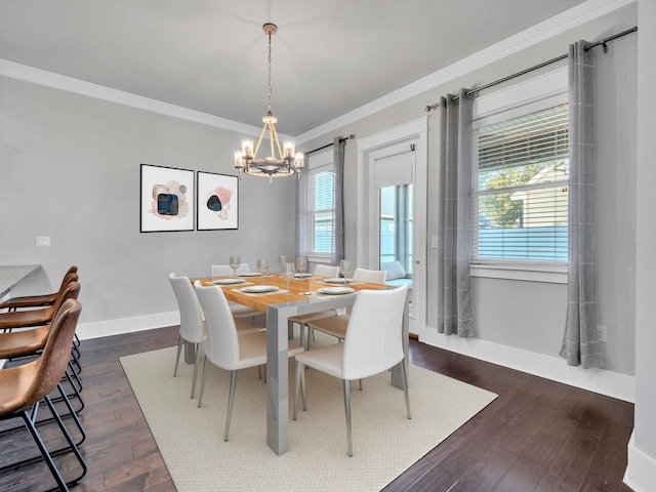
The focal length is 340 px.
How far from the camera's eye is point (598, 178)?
2430 mm

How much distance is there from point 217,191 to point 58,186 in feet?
5.69

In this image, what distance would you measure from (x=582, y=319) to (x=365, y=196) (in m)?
2.71

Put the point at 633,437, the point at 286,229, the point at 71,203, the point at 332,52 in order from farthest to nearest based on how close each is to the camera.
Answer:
1. the point at 286,229
2. the point at 71,203
3. the point at 332,52
4. the point at 633,437

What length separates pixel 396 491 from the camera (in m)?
1.49

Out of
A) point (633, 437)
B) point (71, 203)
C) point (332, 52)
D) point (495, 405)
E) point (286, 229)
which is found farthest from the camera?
point (286, 229)

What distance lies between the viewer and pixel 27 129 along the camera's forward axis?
3.40 metres

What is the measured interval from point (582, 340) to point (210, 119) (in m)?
4.71

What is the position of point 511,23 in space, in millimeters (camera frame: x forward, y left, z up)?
(2688, -1469, 1779)

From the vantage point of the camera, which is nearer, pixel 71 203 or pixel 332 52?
pixel 332 52

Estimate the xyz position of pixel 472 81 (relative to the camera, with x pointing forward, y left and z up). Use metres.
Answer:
(3.22, -1.38, 1.58)

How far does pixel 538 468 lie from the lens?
1.64 meters

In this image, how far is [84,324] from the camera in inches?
146

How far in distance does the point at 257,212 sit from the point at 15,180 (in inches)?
107

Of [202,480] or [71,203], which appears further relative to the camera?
[71,203]

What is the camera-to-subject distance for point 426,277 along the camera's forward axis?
11.9ft

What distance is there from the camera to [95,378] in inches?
105

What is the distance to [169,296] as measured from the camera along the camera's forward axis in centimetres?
432

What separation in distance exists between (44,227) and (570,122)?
487 centimetres

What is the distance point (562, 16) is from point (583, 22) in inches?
6.3

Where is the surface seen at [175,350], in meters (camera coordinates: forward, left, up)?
(3.37, 1.52, -1.04)

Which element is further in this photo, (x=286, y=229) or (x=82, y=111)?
(x=286, y=229)

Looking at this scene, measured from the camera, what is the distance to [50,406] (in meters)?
1.50
